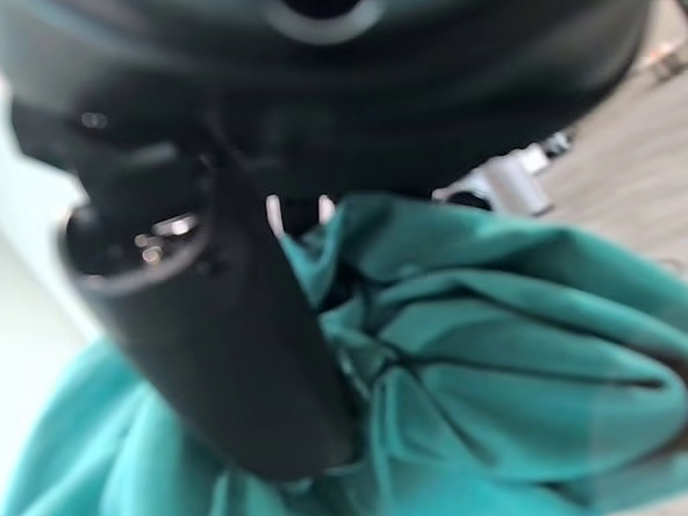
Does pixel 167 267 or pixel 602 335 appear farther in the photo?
pixel 602 335

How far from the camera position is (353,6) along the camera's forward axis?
0.051 m

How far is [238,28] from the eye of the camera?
5.1cm

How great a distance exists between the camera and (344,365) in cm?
8.3

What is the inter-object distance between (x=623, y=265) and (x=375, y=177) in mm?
64

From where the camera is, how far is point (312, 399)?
2.90 inches

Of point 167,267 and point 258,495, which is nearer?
point 167,267

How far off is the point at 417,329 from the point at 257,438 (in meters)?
0.044

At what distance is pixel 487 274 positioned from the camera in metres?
0.082

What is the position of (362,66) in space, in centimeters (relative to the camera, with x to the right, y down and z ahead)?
(0.3, -3.0, 5.6)

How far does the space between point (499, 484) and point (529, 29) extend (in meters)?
0.094

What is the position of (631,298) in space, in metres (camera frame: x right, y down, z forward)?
(0.070, 0.010, 0.084)

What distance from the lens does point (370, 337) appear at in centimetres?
8.5

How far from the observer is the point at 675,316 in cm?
8.1

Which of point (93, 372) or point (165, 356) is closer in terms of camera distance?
point (165, 356)

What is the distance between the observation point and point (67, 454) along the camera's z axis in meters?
0.087

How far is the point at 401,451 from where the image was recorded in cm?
8.1

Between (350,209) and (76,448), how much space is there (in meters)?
0.091

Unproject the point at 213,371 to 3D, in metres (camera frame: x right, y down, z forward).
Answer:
(-0.025, 0.022, 0.067)

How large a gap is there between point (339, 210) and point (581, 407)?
73 mm
